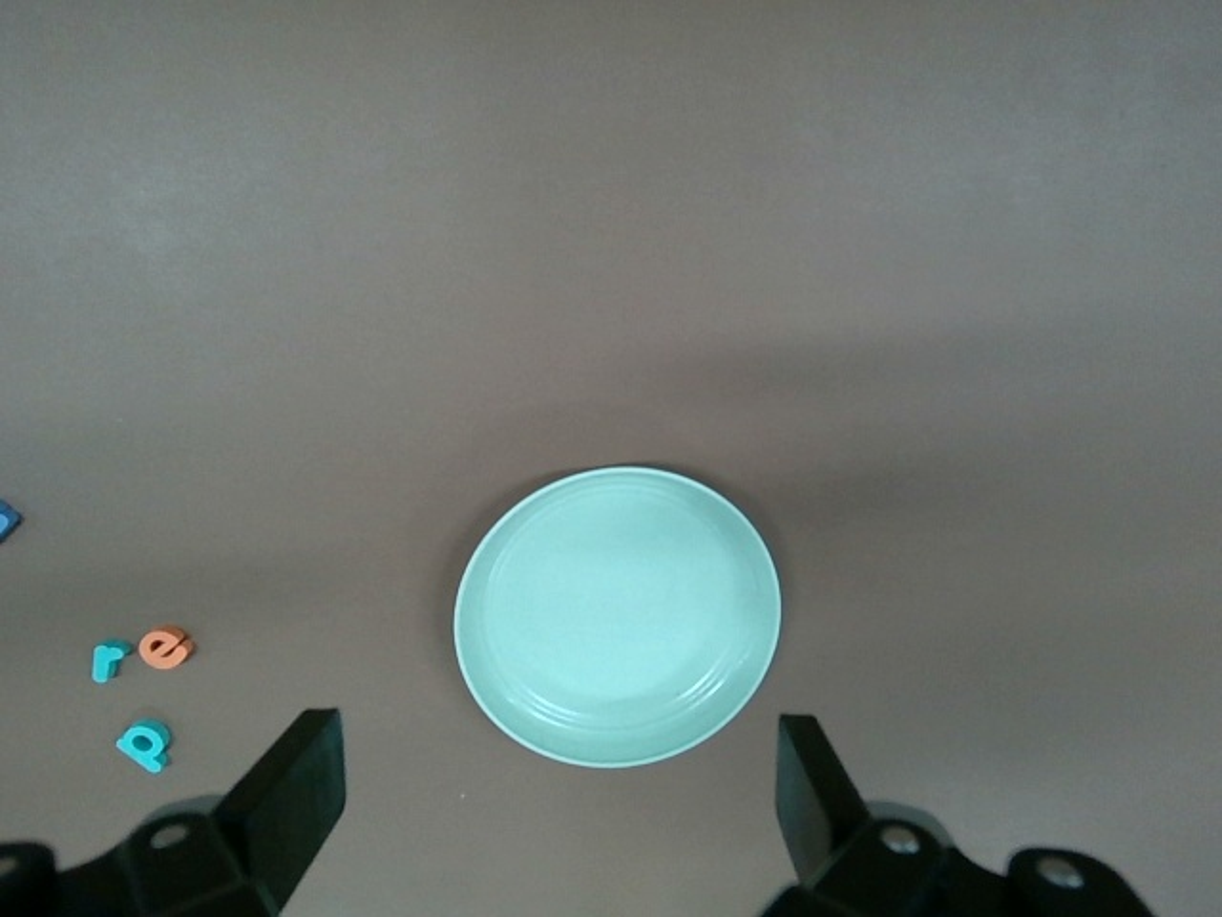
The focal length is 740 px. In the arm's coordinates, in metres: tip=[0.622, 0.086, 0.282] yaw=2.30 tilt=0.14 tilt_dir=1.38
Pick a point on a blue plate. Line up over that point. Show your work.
Blue plate: pixel (617, 616)
Where the gripper would land: (552, 455)
Offset right in the image ≈ 0.039 m
Offset up in the image ≈ -0.105 m
Image right, in the arm's axes = (cos(yaw), sin(yaw)) = (cos(2.30), sin(2.30)) = (-0.666, 0.746)
Image up, in the arm's axes = (-sin(yaw), cos(yaw)) = (-0.746, -0.666)
Move = offset right × image right + offset up × image up = 0.039 × (-0.666, 0.746) + (-0.105) × (-0.746, -0.666) = (0.052, 0.099) m
New position = tip + move = (0.622, 0.086) + (0.052, 0.099) = (0.674, 0.185) m
Length of the move = √(0.052² + 0.099²) = 0.112 m
Already lined up (within 0.02 m)? 0.112 ≥ 0.02, so no
